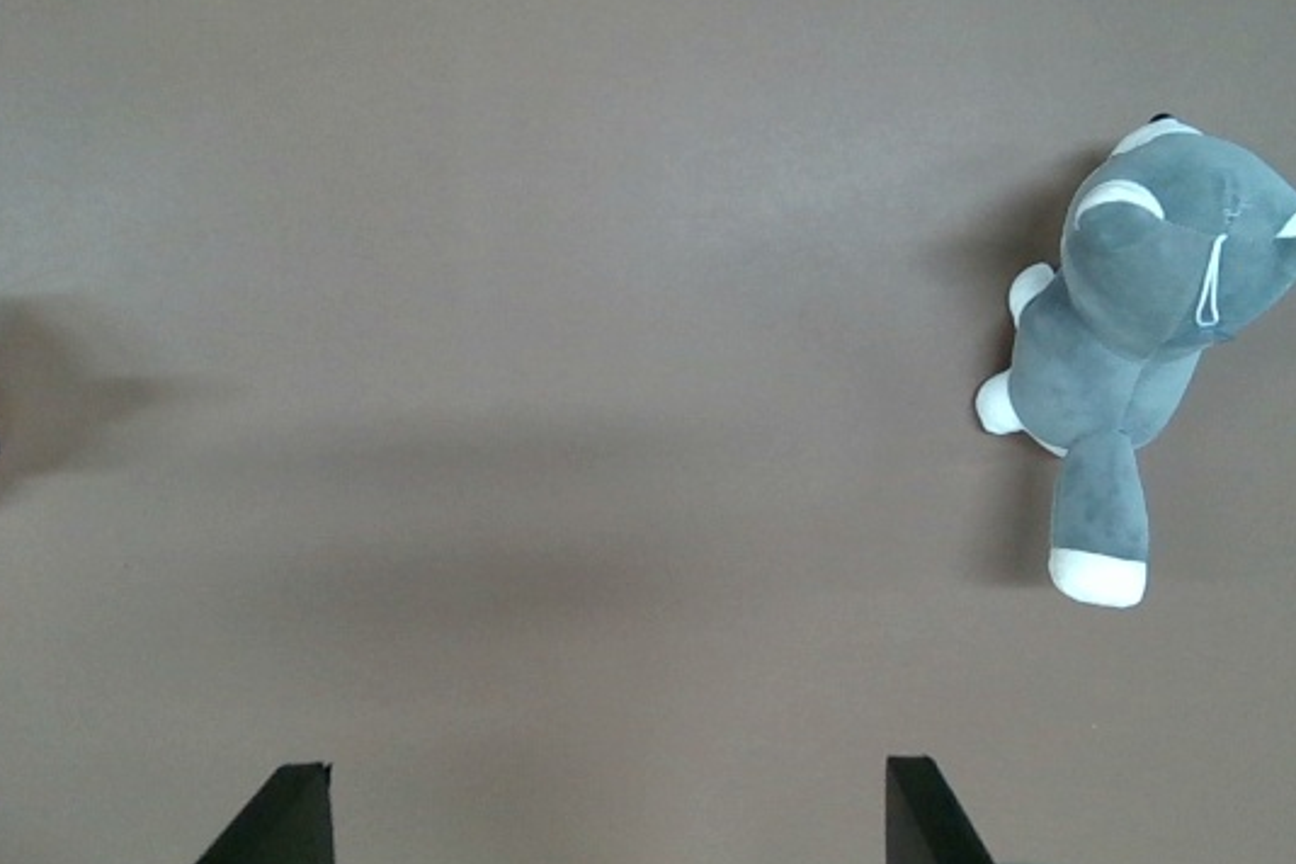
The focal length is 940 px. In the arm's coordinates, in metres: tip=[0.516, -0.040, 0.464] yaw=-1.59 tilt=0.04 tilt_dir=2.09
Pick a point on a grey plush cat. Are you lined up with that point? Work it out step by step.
Grey plush cat: at (1185, 234)
Where the gripper would land: (671, 424)
Gap right in the picture ≈ 0.258 m
Gap up in the picture ≈ 0.112 m
Picture right, in the arm's axes = (cos(yaw), sin(yaw)) = (cos(-1.59), sin(-1.59)) = (-0.019, -1.000)
Picture up, in the arm's axes = (-sin(yaw), cos(yaw)) = (1.000, -0.019)
Move = gap right · picture right + gap up · picture up = 0.258 · (-0.019, -1.000) + 0.112 · (1.000, -0.019) = (0.107, -0.260) m
Target = tip + move = (0.516, -0.040) + (0.107, -0.260) = (0.623, -0.300) m
Length of the move = √(0.107² + (-0.260)²) = 0.281 m
Lined up (within 0.02 m)? 0.281 ≥ 0.02, so no
